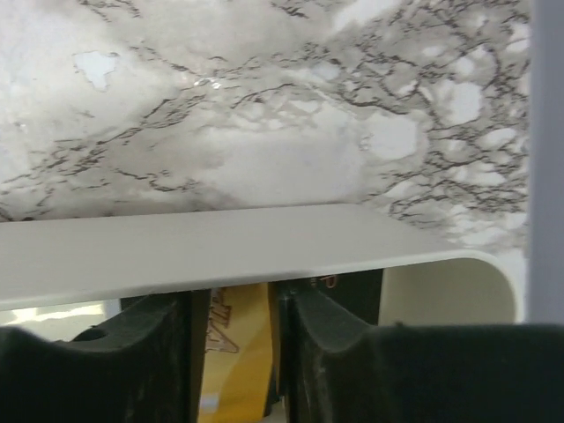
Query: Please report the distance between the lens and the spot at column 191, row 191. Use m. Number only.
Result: 0.169
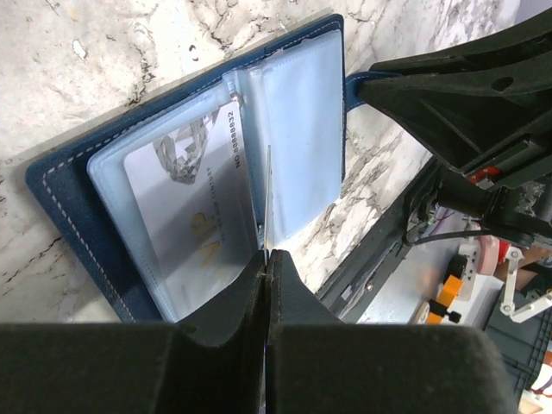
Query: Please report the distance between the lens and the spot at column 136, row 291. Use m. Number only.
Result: 0.146
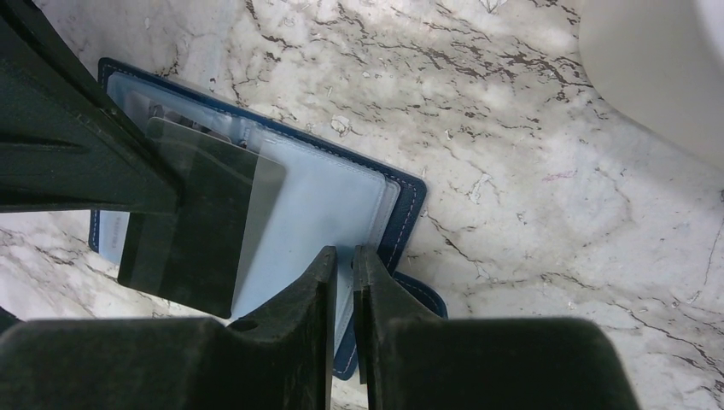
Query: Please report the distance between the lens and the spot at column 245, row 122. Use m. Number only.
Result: 0.156
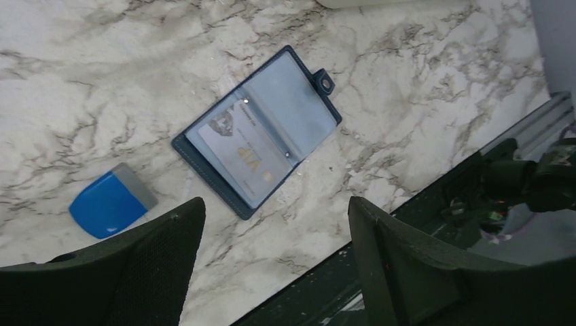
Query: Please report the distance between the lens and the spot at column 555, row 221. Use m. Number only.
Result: 0.568
